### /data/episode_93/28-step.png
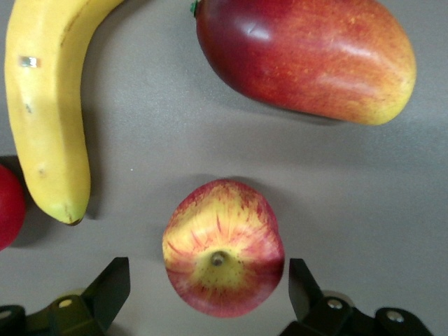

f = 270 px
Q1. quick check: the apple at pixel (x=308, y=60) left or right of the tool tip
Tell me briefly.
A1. The apple at pixel (x=308, y=60) lies to the gripper's right.

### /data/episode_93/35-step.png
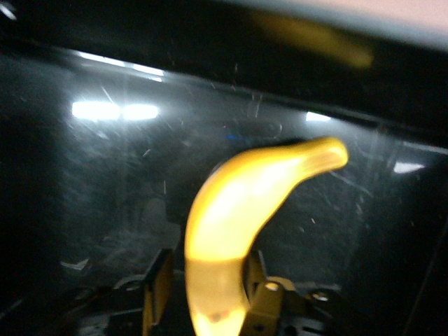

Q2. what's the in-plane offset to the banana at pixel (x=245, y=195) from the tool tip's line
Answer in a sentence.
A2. For a straight-on approach to the banana at pixel (x=245, y=195), shift the end effector 0.02 metres to the right and 0.05 metres up.

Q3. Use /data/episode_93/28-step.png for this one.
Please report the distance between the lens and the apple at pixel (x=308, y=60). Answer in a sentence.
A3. The range from the camera to the apple at pixel (x=308, y=60) is 0.12 metres.

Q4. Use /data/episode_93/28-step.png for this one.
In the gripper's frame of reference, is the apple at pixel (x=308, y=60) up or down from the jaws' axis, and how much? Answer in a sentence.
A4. In the tool frame, the up-or-down offset from the tool line to the apple at pixel (x=308, y=60) is 0.12 metres up.

